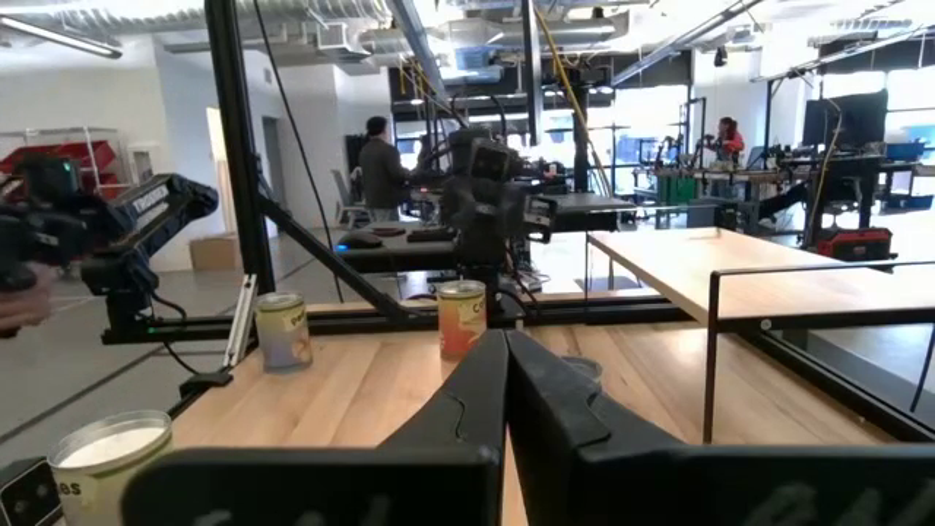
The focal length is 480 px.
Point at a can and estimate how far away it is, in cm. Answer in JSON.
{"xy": [462, 298], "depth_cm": 58.8}
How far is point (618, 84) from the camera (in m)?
4.826
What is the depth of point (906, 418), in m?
0.426
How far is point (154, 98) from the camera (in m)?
4.435
